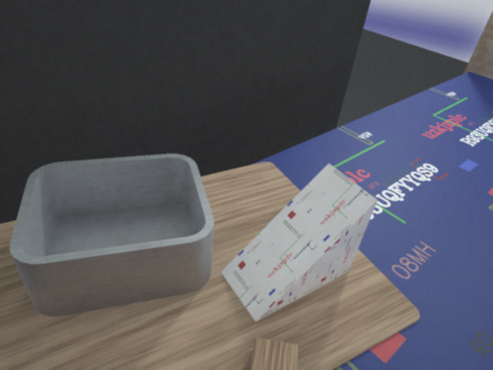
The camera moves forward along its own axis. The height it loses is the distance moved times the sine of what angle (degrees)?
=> 37
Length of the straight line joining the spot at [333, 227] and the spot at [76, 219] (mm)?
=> 267
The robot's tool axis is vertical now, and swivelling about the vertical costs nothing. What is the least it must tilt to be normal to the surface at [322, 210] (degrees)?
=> 40
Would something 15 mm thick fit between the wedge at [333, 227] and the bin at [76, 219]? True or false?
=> False
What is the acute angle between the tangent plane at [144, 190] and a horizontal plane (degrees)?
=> 90
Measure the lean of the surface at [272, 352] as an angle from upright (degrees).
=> 90
